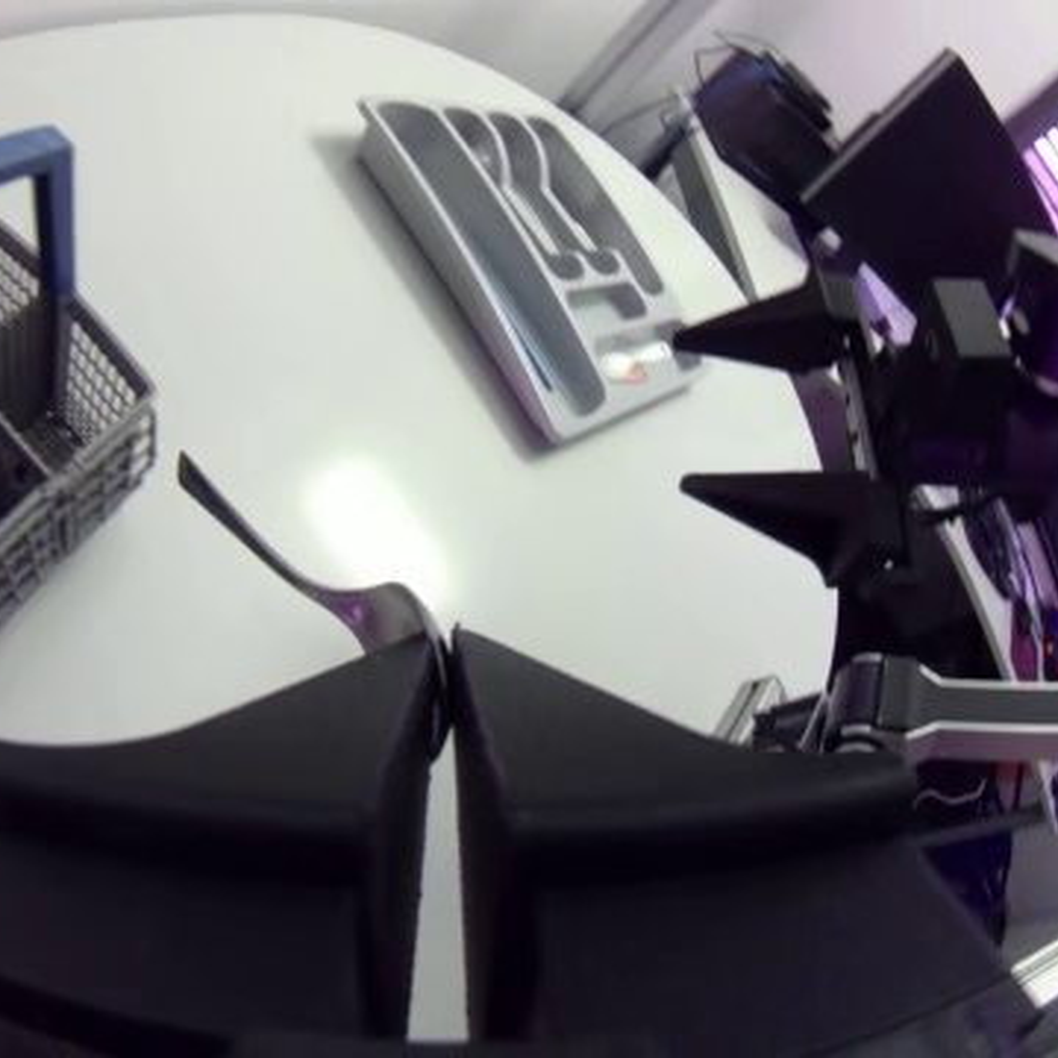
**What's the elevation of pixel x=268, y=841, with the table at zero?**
Approximately 318 mm

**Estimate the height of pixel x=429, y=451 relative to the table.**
Approximately 0 mm

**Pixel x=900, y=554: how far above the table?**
Approximately 270 mm

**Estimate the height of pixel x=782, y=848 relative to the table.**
Approximately 334 mm

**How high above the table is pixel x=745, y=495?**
Approximately 230 mm

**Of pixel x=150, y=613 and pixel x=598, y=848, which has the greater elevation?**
Pixel x=598, y=848

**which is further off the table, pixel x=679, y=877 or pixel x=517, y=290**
Pixel x=679, y=877

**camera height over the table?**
Approximately 362 mm

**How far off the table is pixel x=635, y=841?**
Approximately 329 mm

